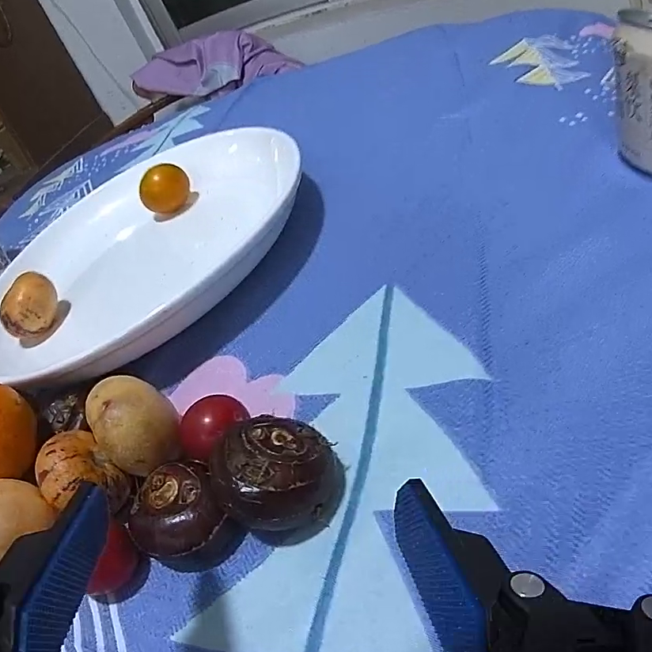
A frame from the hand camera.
object width the dark brown fruit at (x=274, y=470) (mm): 40
estimated depth of the dark brown fruit at (x=274, y=470) (mm): 144
